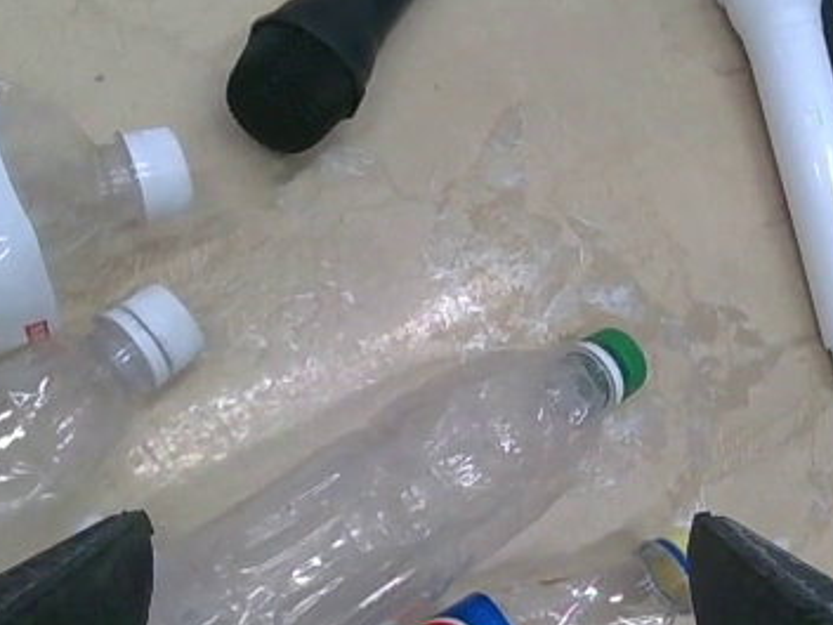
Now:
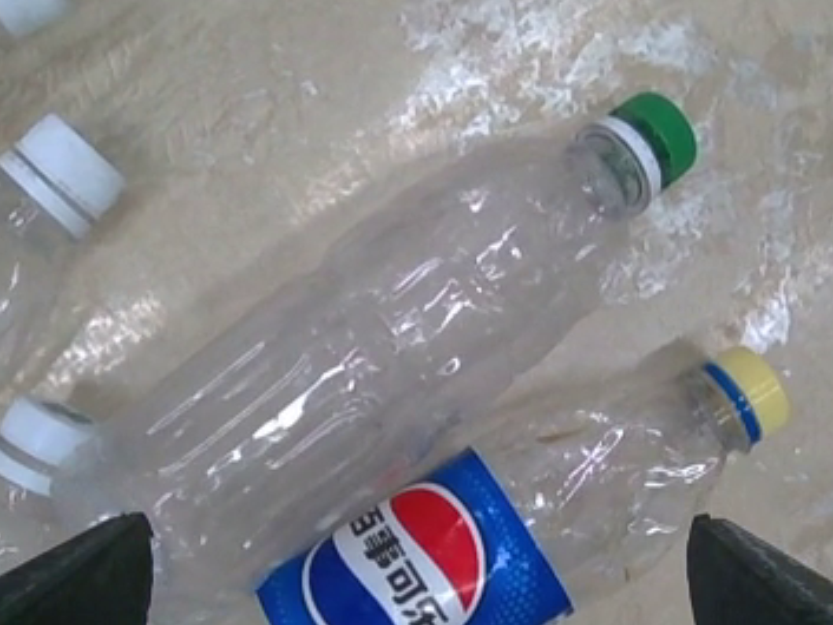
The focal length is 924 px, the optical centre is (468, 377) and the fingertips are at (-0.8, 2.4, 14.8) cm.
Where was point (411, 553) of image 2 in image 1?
out of view
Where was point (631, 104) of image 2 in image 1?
[598, 335]
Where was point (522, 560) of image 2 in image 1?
out of view
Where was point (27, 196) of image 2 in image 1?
[132, 344]
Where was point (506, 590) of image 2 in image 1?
out of view
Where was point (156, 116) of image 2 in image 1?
[223, 303]
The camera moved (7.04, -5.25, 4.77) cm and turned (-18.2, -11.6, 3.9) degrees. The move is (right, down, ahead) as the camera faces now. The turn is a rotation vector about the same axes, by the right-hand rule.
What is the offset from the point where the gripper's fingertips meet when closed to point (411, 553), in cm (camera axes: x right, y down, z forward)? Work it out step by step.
Match in image 1: out of view, so can't triangulate
Estimated depth ~ 26.2 cm
Right of the camera = (x - centre x) * depth / focal length = (411 - 468) * 26.2 / 924 = -1.6 cm
Down from the camera = (y - centre y) * depth / focal length = (553 - 377) * 26.2 / 924 = 5.0 cm
Offset = (right, down, depth) - fingertips = (-1.6, 5.0, 26.2) - (-0.8, 2.4, 14.8) = (-0.8, 2.6, 11.4) cm
Between the fingers? no
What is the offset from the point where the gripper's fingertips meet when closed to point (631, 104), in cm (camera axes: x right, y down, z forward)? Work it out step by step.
Match in image 1: (598, 335)
Lens distortion: small
With the camera's turn undone = (598, 335) rotated by (18.2, 11.6, -3.9) degrees = (801, -3)
Shift in x = 801 - 631 = 170 px
Pixels from centre = 801 - 468 = 333 px
Depth = (focal length * move right - pixels from centre * move ahead) / shift = (924 * 7.04 - 333 * 4.77) / 170 = (6504.96 - 1588.41) / 170 = 4916.55 / 170 = 28.9 cm
Right of the camera = (x - centre x) * depth / focal length = (631 - 468) * 28.9 / 924 = 5.1 cm
Down from the camera = (y - centre y) * depth / focal length = (104 - 377) * 28.9 / 924 = -8.5 cm
Offset = (right, down, depth) - fingertips = (5.1, -8.5, 28.9) - (-0.8, 2.4, 14.8) = (5.9, -10.9, 14.1) cm
Between the fingers? no
